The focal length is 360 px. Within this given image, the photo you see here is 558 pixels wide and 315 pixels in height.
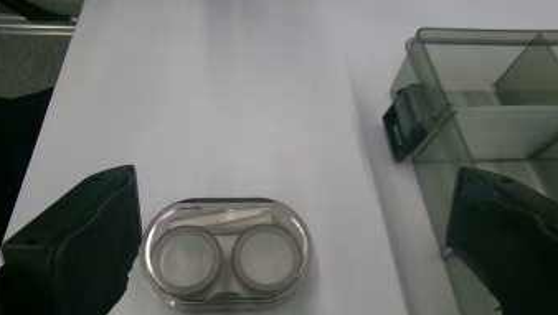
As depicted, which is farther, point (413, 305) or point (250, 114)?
point (250, 114)

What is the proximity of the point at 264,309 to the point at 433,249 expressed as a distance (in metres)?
0.078

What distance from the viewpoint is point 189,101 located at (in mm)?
192

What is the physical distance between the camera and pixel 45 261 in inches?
2.22

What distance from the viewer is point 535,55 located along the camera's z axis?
7.18 inches

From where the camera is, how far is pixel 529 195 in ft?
0.255

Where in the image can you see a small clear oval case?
(226, 256)

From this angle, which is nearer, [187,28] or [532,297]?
[532,297]

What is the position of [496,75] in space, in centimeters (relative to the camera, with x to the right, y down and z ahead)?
(12.0, -4.6, 20.3)

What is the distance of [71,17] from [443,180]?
1265 millimetres

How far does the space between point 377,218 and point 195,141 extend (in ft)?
0.311

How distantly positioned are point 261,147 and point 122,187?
0.104m

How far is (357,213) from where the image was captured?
0.546ft

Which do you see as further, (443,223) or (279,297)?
(443,223)

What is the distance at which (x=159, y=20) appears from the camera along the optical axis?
0.223m

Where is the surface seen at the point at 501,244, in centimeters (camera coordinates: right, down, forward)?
(4.7, 1.8, 7.7)

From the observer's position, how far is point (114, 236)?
0.251 feet

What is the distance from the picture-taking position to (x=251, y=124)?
0.614 ft
